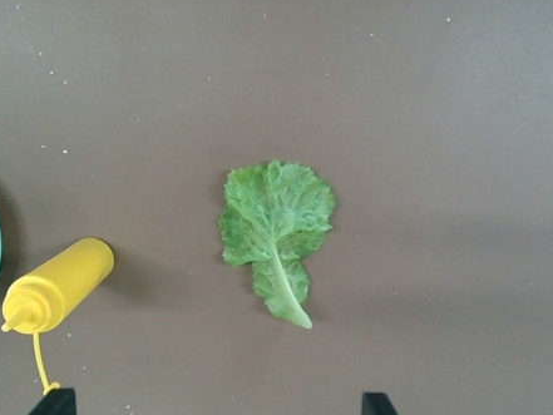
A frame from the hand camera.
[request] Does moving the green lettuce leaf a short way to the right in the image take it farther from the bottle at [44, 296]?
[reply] yes
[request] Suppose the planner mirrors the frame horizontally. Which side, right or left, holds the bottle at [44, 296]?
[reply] right
